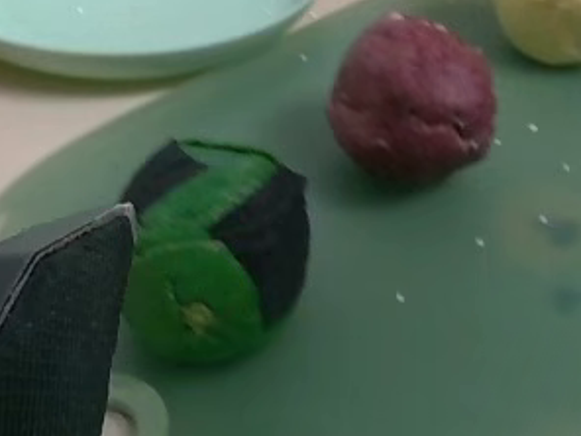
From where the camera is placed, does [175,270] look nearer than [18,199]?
Yes

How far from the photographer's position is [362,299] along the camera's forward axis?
0.236 meters

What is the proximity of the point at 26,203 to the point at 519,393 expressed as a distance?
0.164 metres

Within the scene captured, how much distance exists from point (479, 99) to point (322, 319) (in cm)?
8.7

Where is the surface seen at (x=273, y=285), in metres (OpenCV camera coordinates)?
(-0.004, 0.017, 0.198)

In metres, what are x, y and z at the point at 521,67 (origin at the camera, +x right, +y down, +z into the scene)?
(0.103, -0.067, 0.339)

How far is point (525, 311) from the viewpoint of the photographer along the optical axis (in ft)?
0.778

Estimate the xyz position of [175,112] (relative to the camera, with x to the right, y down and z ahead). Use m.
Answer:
(-0.044, -0.041, 0.298)

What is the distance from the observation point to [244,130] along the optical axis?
292 millimetres

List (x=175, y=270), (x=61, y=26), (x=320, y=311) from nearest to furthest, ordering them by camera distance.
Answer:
(x=175, y=270) < (x=320, y=311) < (x=61, y=26)

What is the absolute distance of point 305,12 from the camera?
0.343m

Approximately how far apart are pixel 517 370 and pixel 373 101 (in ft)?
0.305

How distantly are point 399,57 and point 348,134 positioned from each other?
0.100ft

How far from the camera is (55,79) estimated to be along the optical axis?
1.030 feet

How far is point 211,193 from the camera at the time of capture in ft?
0.642

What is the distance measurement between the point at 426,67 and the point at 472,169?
2.17 inches

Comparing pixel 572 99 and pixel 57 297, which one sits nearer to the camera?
pixel 57 297

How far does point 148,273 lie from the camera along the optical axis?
0.623 ft

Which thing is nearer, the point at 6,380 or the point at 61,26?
the point at 6,380

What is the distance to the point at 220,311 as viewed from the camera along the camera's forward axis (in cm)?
19.1

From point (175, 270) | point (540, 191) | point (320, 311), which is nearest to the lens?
point (175, 270)

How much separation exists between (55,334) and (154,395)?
5.28 inches

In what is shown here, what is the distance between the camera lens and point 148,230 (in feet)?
0.624
